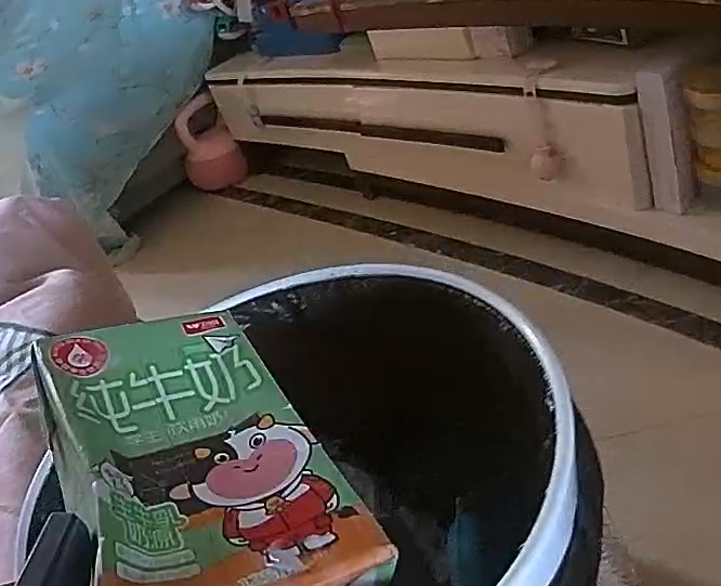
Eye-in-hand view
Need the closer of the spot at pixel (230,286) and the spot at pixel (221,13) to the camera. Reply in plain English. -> Of the spot at pixel (230,286) and the spot at pixel (221,13), the one in front from the camera's view is the spot at pixel (230,286).
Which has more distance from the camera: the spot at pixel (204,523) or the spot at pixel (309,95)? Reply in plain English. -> Comparing the spot at pixel (309,95) with the spot at pixel (204,523), the object at greater depth is the spot at pixel (309,95).
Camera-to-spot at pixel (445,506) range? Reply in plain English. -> The z-distance from the camera to the spot at pixel (445,506) is 269 millimetres.
